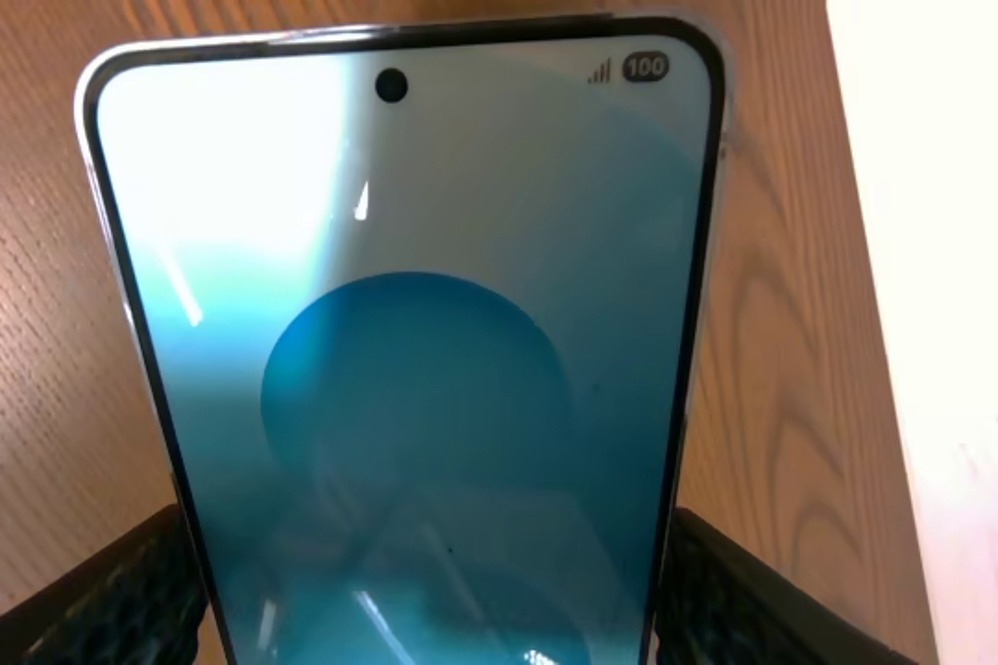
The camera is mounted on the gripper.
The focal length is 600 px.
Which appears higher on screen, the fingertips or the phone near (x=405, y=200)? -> The phone near (x=405, y=200).
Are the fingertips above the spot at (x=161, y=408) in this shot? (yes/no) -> No.
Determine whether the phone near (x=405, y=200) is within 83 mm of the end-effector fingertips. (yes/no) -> Yes.
